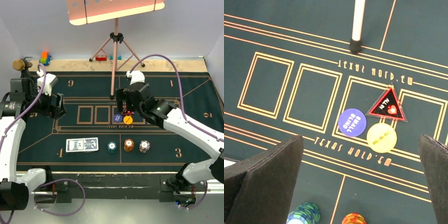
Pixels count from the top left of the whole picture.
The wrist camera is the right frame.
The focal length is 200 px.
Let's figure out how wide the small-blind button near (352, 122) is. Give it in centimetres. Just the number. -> 5
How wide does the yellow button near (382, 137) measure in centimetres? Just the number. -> 5
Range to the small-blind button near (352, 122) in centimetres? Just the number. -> 34
